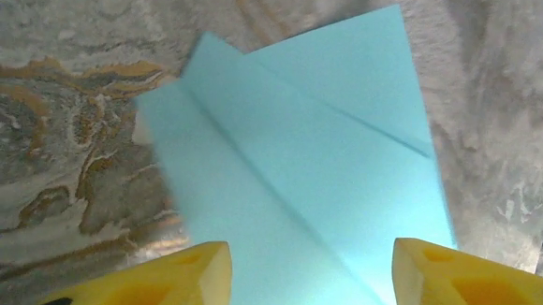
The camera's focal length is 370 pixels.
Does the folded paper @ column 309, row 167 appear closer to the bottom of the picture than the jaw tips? no
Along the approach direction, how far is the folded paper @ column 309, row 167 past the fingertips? about 45 millimetres
